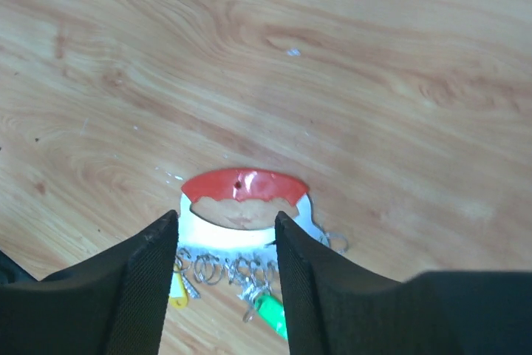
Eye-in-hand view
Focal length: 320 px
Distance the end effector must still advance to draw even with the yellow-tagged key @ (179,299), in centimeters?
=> 2.9 centimeters forward.
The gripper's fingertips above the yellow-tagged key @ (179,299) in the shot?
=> Yes.
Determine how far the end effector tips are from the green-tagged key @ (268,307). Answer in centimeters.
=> I'd put it at 16.4 centimeters.
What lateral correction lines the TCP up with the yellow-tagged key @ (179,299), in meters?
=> Close to 0.053 meters left.
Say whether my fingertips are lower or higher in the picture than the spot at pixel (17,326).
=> In the picture, the fingertips appear higher than the spot at pixel (17,326).
